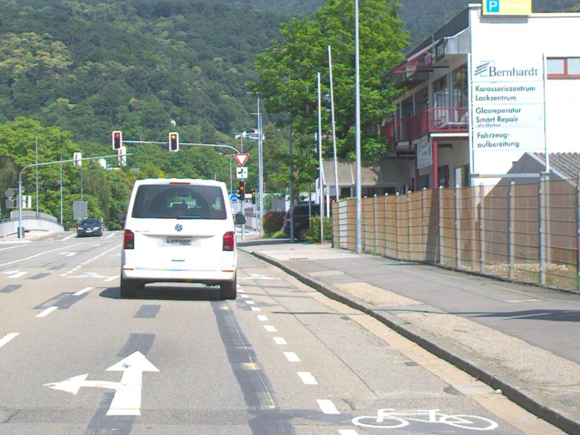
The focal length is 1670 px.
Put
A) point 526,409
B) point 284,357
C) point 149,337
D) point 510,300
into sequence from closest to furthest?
point 526,409 < point 284,357 < point 149,337 < point 510,300

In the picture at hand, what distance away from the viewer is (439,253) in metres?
38.0

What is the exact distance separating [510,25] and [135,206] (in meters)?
40.2

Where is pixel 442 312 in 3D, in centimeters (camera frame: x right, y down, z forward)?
(219, 135, 2402)

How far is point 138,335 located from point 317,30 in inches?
2092

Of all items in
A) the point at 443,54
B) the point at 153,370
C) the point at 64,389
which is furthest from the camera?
the point at 443,54

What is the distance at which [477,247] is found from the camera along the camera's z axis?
33.2 m

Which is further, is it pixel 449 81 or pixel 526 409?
pixel 449 81

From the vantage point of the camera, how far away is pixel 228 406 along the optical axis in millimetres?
13592

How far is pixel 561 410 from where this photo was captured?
1277 centimetres

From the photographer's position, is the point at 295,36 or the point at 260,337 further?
the point at 295,36

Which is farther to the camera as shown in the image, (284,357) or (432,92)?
(432,92)

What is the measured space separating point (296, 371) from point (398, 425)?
13.0 feet

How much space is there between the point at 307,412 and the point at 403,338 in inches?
288

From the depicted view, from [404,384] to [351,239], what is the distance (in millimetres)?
43990

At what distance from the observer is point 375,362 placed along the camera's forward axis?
17.7 m

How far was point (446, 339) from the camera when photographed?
19379mm

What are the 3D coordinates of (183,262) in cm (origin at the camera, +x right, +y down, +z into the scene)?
(-167, 70, 2612)

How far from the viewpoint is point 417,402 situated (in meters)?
14.1

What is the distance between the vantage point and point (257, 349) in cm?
1896

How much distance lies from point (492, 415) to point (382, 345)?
6.69 metres

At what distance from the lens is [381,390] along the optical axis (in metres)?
15.1

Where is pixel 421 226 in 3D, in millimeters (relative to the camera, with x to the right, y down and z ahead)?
(3235, 225, 41192)
